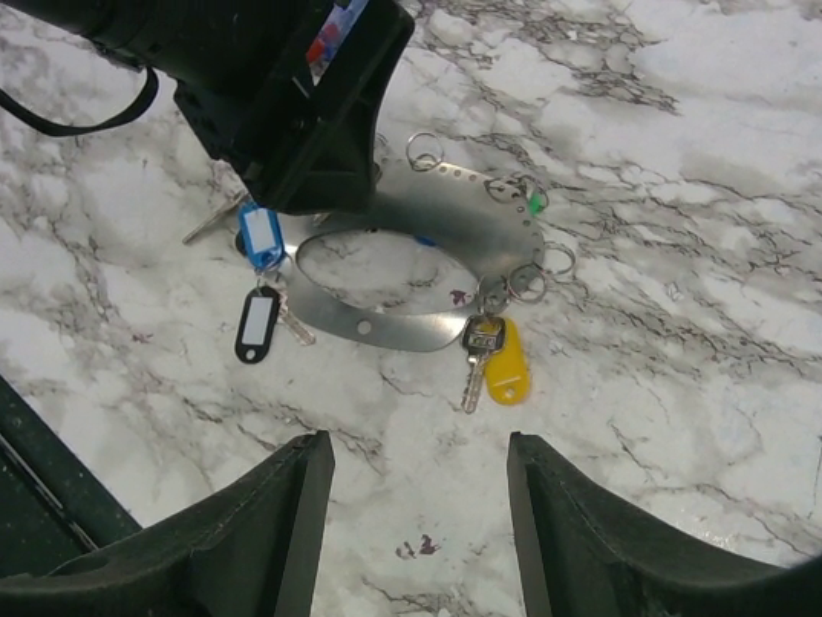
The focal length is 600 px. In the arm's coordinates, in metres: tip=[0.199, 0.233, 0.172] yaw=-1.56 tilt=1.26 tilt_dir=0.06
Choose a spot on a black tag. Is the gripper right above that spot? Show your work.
Black tag: at (259, 314)
Where the gripper would land: (489, 529)
Offset right in the image ≈ -0.131 m
Offset up in the image ≈ 0.128 m
Image right, in the arm's axes = (cos(yaw), sin(yaw)) = (cos(-1.56), sin(-1.56)) = (0.011, -1.000)
Image up, in the arm's axes = (-sin(yaw), cos(yaw)) = (1.000, 0.011)
Move = offset right × image right + offset up × image up = -0.131 × (0.011, -1.000) + 0.128 × (1.000, 0.011) = (0.127, 0.132) m
Target = tip + move = (0.199, 0.233) + (0.127, 0.132) = (0.326, 0.365) m
Distance to move = √(0.127² + 0.132²) = 0.183 m
Lined up (within 0.02 m)? 0.183 ≥ 0.02, so no
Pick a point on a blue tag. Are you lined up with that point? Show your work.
Blue tag: at (259, 222)
Where the gripper would land: (489, 529)
Offset right in the image ≈ -0.131 m
Offset up in the image ≈ 0.186 m
Image right, in the arm's axes = (cos(yaw), sin(yaw)) = (cos(-1.56), sin(-1.56)) = (0.011, -1.000)
Image up, in the arm's axes = (-sin(yaw), cos(yaw)) = (1.000, 0.011)
Move = offset right × image right + offset up × image up = -0.131 × (0.011, -1.000) + 0.186 × (1.000, 0.011) = (0.185, 0.133) m
Target = tip + move = (0.199, 0.233) + (0.185, 0.133) = (0.384, 0.366) m
Distance to move = √(0.185² + 0.133²) = 0.228 m
Lined up (within 0.02 m)? 0.228 ≥ 0.02, so no
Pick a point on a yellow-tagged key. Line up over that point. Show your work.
Yellow-tagged key: at (507, 375)
Where the gripper would land: (489, 529)
Offset right in the image ≈ 0.014 m
Offset up in the image ≈ 0.078 m
Image right, in the arm's axes = (cos(yaw), sin(yaw)) = (cos(-1.56), sin(-1.56)) = (0.011, -1.000)
Image up, in the arm's axes = (-sin(yaw), cos(yaw)) = (1.000, 0.011)
Move = offset right × image right + offset up × image up = 0.014 × (0.011, -1.000) + 0.078 × (1.000, 0.011) = (0.078, -0.013) m
Target = tip + move = (0.199, 0.233) + (0.078, -0.013) = (0.277, 0.220) m
Distance to move = √(0.078² + (-0.013)²) = 0.079 m
Lined up already (within 0.02 m)? 0.079 ≥ 0.02, so no
